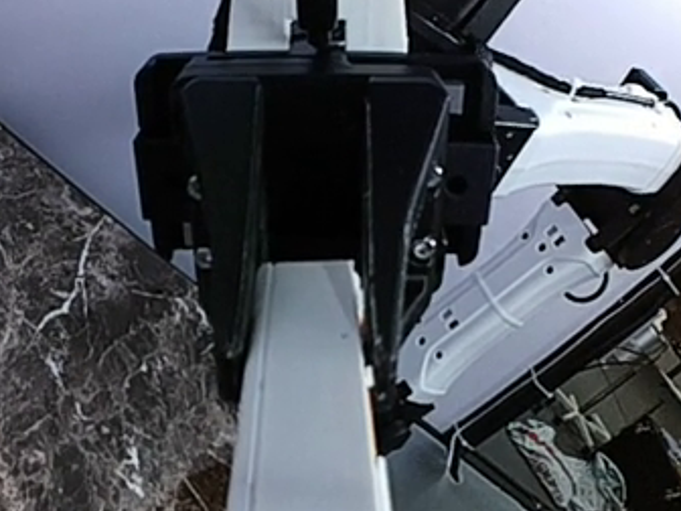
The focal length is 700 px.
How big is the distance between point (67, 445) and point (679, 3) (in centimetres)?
70.3

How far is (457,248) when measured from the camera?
0.695 feet

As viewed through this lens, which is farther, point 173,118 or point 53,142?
point 53,142

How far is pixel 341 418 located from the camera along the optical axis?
0.359ft

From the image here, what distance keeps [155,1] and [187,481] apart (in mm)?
465

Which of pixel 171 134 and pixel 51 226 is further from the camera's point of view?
pixel 51 226

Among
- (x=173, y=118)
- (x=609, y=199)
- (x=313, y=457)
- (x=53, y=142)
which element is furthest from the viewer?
(x=53, y=142)

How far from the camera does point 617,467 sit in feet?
11.953

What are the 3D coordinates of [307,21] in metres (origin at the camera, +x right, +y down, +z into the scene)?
(-0.008, -0.060, 0.173)

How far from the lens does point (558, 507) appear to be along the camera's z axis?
3.189 meters

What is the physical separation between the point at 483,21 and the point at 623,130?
0.529 feet

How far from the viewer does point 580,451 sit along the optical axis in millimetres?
3901

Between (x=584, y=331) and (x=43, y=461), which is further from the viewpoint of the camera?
(x=584, y=331)

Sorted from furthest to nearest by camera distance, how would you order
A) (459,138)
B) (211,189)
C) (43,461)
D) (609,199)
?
1. (609,199)
2. (43,461)
3. (459,138)
4. (211,189)

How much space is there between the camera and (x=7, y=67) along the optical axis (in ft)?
2.272

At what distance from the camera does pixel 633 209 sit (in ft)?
1.547

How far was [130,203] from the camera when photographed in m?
0.763

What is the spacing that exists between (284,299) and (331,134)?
0.175 ft

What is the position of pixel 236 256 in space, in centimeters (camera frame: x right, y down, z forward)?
(-2.1, 0.0, 13.7)

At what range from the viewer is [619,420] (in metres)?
4.035

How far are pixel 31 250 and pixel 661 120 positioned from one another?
0.504 meters

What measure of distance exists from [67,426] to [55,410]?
0.050ft

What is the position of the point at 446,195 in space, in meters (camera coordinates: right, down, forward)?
(0.030, -0.017, 0.192)
